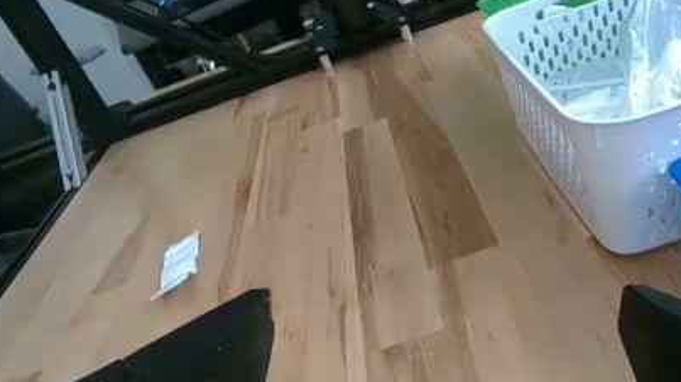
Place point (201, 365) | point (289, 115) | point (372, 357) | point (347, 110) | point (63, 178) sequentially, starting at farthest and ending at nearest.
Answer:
point (63, 178)
point (289, 115)
point (347, 110)
point (372, 357)
point (201, 365)

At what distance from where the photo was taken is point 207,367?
7.9 cm

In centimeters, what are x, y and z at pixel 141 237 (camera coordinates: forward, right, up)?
(49.5, -17.1, -4.1)

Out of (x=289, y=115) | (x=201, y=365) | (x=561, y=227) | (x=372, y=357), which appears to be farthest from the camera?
(x=289, y=115)

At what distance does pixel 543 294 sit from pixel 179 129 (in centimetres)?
55.4

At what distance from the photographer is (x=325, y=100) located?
0.612 metres

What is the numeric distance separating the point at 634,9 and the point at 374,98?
0.264m

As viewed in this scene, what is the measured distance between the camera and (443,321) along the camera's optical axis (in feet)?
0.917

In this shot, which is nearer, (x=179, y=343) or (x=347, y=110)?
(x=179, y=343)

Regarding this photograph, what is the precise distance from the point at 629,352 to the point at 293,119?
52.4 centimetres

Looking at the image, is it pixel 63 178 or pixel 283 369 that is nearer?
pixel 283 369

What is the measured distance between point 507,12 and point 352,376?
0.868 feet

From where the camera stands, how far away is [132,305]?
0.408 meters

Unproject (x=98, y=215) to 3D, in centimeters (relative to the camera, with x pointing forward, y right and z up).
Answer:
(57.6, -24.0, -2.5)

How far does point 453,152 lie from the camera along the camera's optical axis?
0.417 metres

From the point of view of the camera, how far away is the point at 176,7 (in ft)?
3.403

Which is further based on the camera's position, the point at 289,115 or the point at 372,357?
the point at 289,115

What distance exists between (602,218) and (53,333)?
383 millimetres

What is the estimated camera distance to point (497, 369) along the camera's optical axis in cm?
24.2

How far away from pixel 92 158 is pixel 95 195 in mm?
137

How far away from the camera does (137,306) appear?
403mm

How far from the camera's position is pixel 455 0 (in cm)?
70.9

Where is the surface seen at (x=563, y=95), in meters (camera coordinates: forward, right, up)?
(0.392, 0.166, 0.071)
